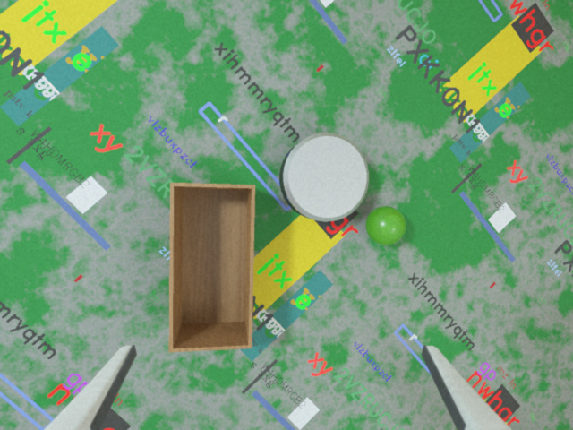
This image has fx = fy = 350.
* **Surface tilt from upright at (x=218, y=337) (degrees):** 0
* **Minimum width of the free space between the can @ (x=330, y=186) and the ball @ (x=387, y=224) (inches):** 0.7
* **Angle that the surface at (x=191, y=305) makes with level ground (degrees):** 0
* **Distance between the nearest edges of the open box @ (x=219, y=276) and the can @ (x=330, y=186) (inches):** 1.2
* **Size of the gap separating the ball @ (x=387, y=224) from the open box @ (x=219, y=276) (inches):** 4.6
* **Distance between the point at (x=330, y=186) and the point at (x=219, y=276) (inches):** 5.6
